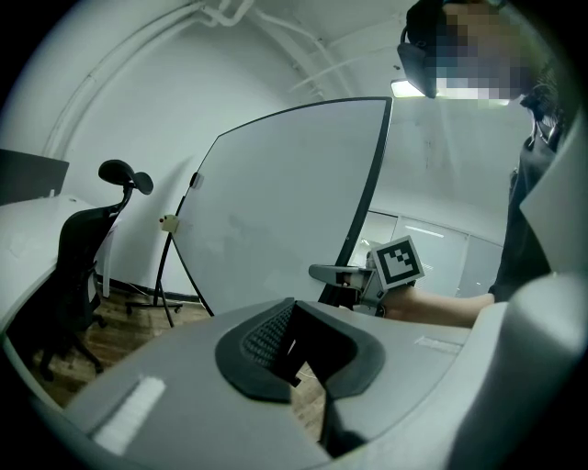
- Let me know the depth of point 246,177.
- Point 246,177 has a depth from the camera of 17.4 inches.
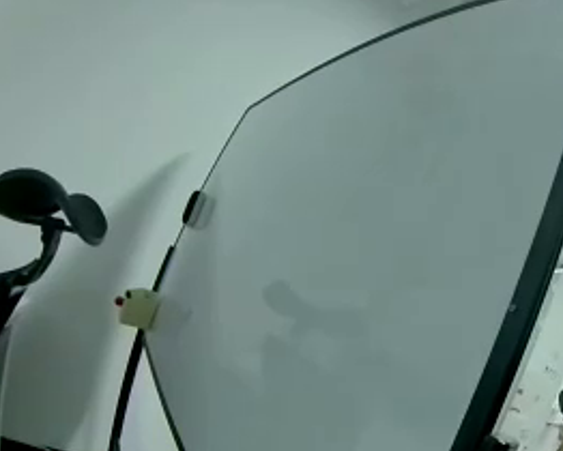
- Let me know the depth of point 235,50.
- Point 235,50 has a depth from the camera of 64.9 inches.
